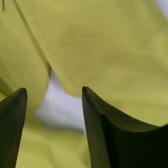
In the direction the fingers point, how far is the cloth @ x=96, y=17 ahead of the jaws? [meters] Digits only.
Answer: 0.166
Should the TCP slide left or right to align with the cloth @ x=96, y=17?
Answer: right
